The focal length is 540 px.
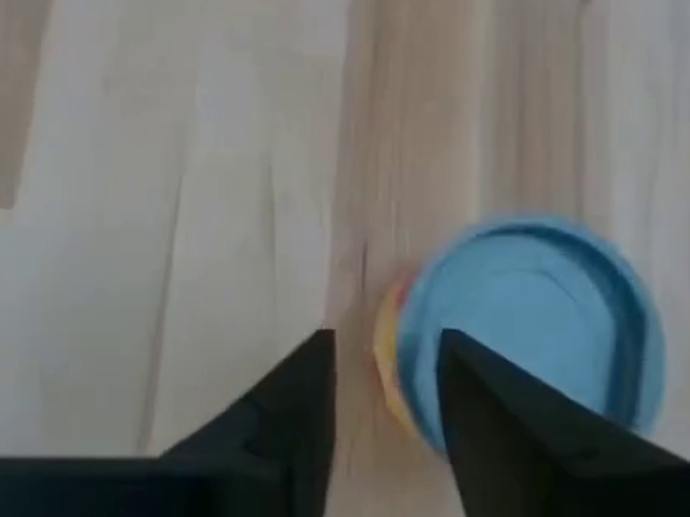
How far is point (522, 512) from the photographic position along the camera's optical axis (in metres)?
0.069

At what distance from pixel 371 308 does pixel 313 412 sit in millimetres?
82

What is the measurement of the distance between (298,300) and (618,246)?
0.098m

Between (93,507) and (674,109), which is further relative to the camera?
(674,109)

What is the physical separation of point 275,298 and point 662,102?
13.9 cm

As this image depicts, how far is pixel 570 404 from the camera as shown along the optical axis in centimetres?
7.4

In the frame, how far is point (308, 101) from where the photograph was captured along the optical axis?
159 millimetres

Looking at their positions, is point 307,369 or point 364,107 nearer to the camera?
point 307,369

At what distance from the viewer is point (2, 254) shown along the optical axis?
0.462 feet

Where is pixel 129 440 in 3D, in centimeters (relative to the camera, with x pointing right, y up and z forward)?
(-5.6, -4.7, 13.6)

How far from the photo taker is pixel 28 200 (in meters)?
0.144

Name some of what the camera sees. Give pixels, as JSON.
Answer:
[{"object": "blue-topped can", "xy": [529, 335]}]

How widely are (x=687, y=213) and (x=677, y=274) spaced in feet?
0.066

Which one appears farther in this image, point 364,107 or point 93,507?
point 364,107

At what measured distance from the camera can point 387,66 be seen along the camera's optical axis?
16.4 cm

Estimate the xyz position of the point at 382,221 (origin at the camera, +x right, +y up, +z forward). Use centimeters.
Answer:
(1.1, 1.1, 15.5)

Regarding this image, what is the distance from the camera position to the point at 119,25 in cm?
15.6

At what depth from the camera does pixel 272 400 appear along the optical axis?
0.072 metres
